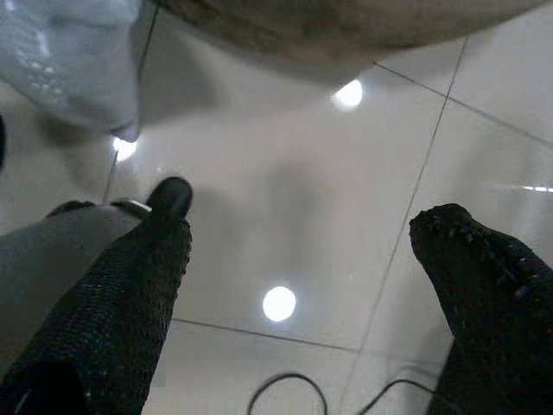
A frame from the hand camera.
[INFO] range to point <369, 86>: 714 mm
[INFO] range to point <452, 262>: 83 mm
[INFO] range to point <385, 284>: 785 mm
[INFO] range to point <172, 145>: 622 mm
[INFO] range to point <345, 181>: 725 mm
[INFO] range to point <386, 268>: 781 mm
